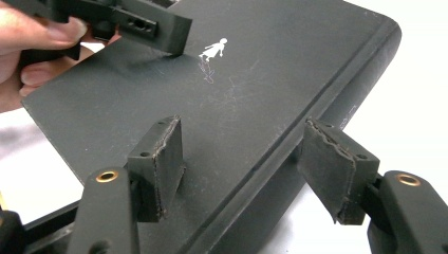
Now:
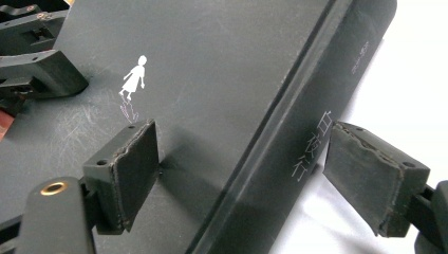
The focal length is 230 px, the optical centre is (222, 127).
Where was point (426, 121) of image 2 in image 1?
[400, 125]
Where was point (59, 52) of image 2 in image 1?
moved
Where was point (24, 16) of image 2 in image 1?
out of view
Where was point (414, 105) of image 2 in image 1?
[392, 115]
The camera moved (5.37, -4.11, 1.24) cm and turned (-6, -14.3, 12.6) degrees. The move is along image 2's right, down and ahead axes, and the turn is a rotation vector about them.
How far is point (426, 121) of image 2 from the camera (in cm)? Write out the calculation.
Match in image 1: (400, 125)
Lens distortion: small
Corrected for the turn = (400, 125) rotated by (6, 14.3, -12.6) degrees = (511, 38)
Shift in x = 511 - 426 = 85 px
Pixels from centre = 511 - 222 = 289 px
Depth = (focal length * move right - pixels from centre * move ahead) / shift = (230 * 5.37 - 289 * 1.24) / 85 = (1235.1 - 358.36) / 85 = 876.74 / 85 = 10.3 cm
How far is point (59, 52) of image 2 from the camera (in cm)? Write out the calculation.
Match in image 1: it moved, so can't triangulate
Estimated depth ≈ 11.7 cm
